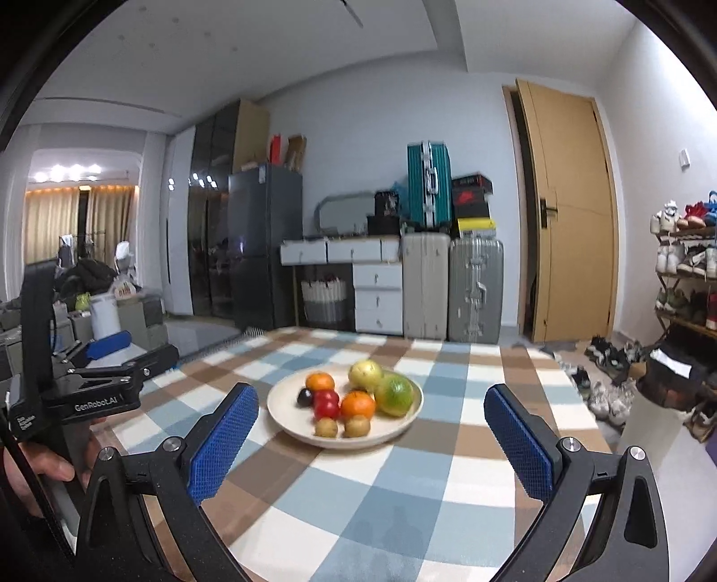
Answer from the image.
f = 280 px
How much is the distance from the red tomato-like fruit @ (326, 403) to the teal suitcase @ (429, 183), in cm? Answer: About 170.7 centimeters.
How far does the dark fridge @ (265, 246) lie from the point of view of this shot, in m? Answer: About 2.097 meters.
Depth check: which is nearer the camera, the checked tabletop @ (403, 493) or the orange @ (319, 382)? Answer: The checked tabletop.
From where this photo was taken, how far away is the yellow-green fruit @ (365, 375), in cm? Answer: About 37.0 centimeters.
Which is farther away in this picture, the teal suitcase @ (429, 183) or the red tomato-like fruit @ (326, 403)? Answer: The teal suitcase.
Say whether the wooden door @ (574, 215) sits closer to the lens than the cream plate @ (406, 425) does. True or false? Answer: False.
